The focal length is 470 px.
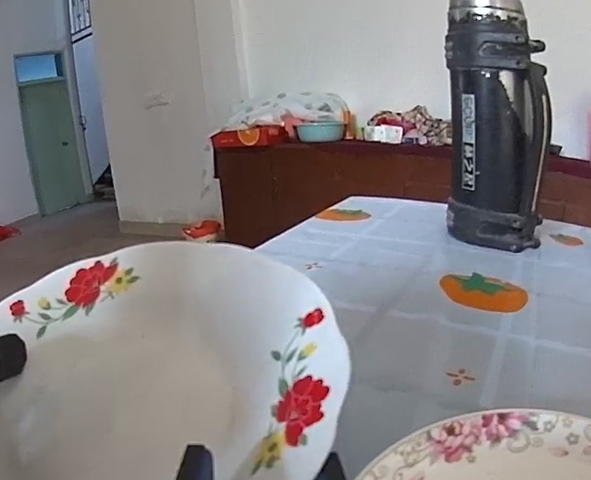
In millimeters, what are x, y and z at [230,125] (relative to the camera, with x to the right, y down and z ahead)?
(-381, -716, 2797)

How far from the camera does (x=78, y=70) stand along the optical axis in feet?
18.71

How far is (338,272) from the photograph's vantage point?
483mm

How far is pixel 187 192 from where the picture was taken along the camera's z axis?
11.789ft

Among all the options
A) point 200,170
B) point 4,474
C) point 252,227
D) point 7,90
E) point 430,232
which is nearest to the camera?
point 4,474

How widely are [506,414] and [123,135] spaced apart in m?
4.09

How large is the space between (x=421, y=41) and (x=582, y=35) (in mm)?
927

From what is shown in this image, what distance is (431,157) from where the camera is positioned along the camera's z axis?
2.23m

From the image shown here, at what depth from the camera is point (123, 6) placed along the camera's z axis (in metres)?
3.42

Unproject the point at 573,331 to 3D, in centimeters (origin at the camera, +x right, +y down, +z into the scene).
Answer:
(23.6, 6.3, 33.9)

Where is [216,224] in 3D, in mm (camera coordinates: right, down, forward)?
(-544, -112, 3218)

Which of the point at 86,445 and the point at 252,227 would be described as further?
the point at 252,227

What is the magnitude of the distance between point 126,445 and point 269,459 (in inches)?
2.85

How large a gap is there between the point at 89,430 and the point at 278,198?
2.60 metres

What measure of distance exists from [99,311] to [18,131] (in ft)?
19.81

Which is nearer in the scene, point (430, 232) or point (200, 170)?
point (430, 232)

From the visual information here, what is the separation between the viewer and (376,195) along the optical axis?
243.2 centimetres

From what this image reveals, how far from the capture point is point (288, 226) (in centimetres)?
276.1

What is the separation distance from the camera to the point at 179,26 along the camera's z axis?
126.32 inches

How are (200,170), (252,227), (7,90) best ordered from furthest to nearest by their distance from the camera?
(7,90)
(200,170)
(252,227)

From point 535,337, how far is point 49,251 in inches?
167.72

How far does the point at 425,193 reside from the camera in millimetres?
2290

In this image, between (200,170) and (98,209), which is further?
(98,209)
